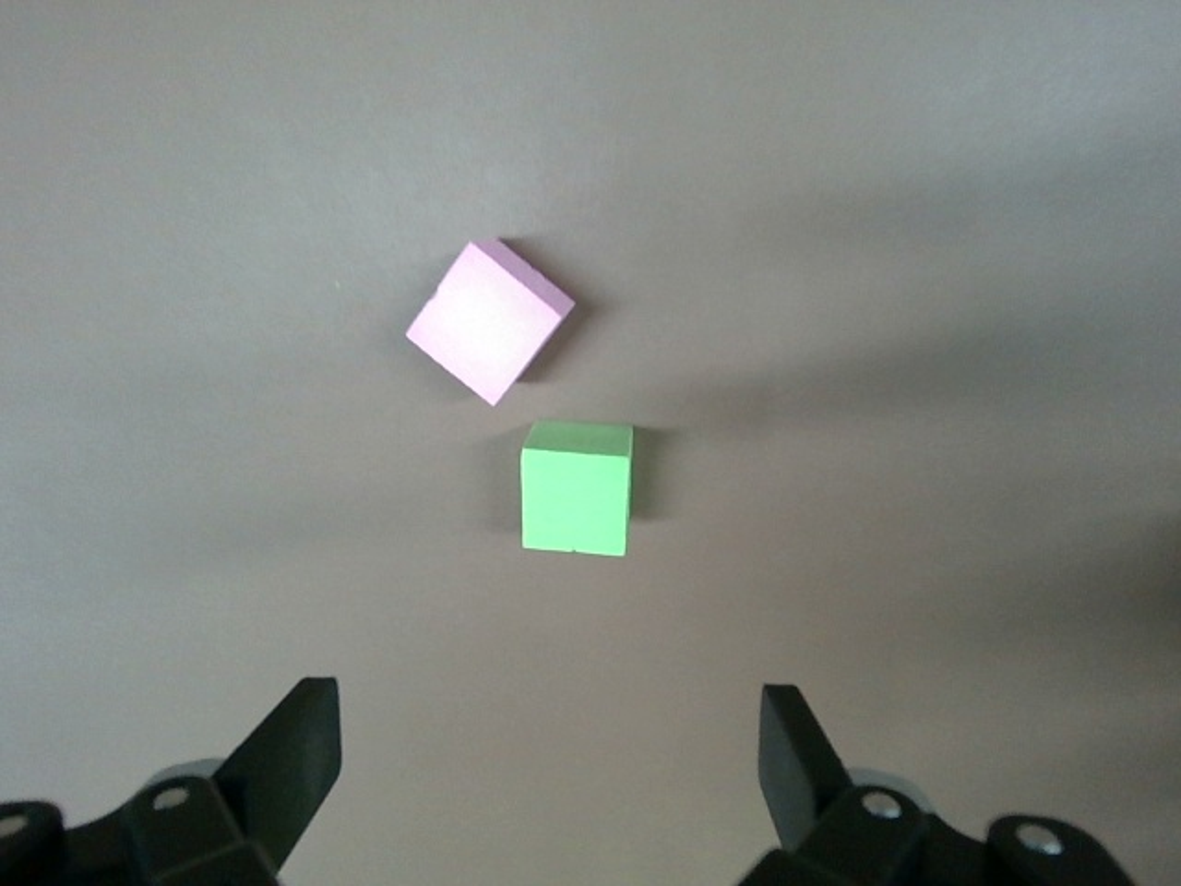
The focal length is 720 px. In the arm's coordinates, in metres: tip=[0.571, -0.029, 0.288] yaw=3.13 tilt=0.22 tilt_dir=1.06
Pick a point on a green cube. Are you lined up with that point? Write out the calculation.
Green cube: at (576, 462)
Going straight down, the gripper lands at: (624, 437)
Offset right in the picture ≈ -0.025 m
Offset up in the picture ≈ -0.007 m
Picture right, in the arm's axes = (cos(yaw), sin(yaw)) = (cos(3.13), sin(3.13)) = (-1.000, 0.012)
Picture up, in the arm's axes = (-sin(yaw), cos(yaw)) = (-0.012, -1.000)
Move = offset right · picture right + offset up · picture up = -0.025 · (-1.000, 0.012) + (-0.007) · (-0.012, -1.000) = (0.025, 0.007) m
New position = tip + move = (0.571, -0.029) + (0.025, 0.007) = (0.596, -0.022) m
Distance to move = √(0.025² + 0.007²) = 0.026 m
Lined up (within 0.02 m)? 0.026 ≥ 0.02, so no
